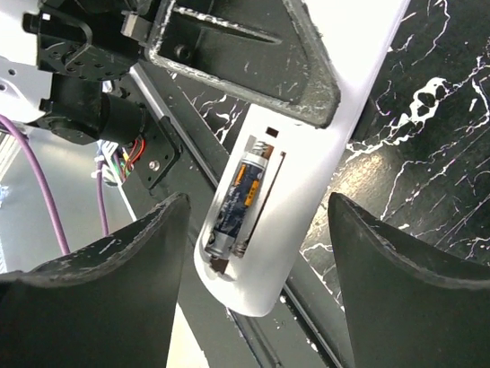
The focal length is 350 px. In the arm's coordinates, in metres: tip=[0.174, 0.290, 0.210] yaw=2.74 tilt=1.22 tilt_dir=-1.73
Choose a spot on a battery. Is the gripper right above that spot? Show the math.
Battery: at (245, 184)
Spot straight below the gripper: (259, 202)
Offset right in the image ≈ 0.003 m
Offset up in the image ≈ 0.005 m
Image right, in the arm's axes = (cos(yaw), sin(yaw)) = (cos(2.74), sin(2.74)) = (-0.920, 0.391)
Image up, in the arm's axes = (-sin(yaw), cos(yaw)) = (-0.391, -0.920)
Move = offset right × image right + offset up × image up = 0.003 × (-0.920, 0.391) + 0.005 × (-0.391, -0.920) = (-0.005, -0.003) m
Goal = tip + move = (0.174, 0.290) + (-0.005, -0.003) = (0.169, 0.287) m
Length of the move = √((-0.005)² + (-0.003)²) = 0.006 m
Lined up (within 0.02 m)? 0.006 < 0.02, so yes
